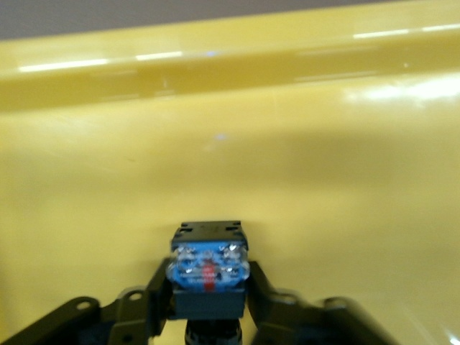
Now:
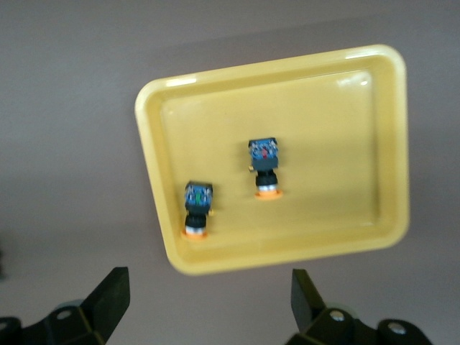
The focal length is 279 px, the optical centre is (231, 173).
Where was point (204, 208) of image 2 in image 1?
out of view
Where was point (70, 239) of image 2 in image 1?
out of view
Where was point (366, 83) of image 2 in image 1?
out of view
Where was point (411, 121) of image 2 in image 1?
out of view
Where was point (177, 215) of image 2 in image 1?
out of view
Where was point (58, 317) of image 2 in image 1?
on the gripper
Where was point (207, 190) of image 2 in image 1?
out of view
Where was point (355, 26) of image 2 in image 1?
out of view
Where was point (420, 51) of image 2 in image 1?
out of view
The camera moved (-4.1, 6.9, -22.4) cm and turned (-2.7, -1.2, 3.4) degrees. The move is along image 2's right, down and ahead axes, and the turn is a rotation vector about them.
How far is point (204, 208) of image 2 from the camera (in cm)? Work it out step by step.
Match in image 1: out of view, so can't triangulate
Depth by eye: about 37.3 cm
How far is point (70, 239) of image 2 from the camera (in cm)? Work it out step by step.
Match in image 1: out of view, so can't triangulate
Depth by eye: about 41.4 cm
